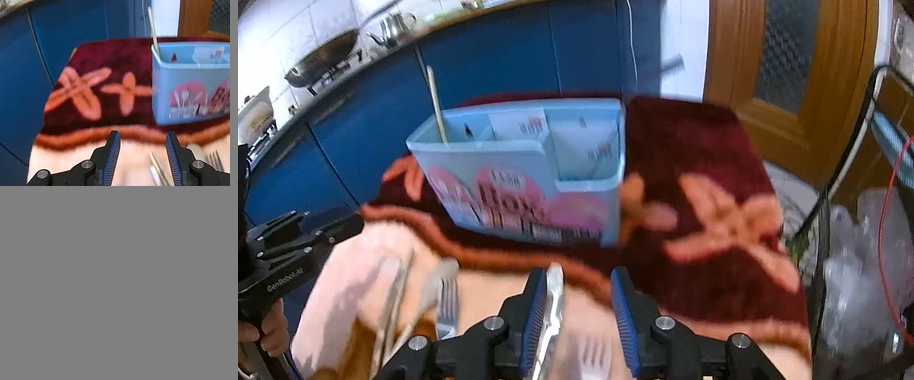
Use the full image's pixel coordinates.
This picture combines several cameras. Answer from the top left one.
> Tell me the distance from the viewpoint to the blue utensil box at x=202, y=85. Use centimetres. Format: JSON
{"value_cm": 16.8}
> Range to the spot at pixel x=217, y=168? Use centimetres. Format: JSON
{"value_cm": 14.9}
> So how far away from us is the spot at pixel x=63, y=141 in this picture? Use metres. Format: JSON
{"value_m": 0.223}
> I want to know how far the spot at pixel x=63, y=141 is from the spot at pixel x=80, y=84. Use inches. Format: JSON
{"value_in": 5.2}
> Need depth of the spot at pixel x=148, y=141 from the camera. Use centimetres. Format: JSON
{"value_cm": 20.5}
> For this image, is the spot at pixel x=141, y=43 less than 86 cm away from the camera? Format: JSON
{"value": true}
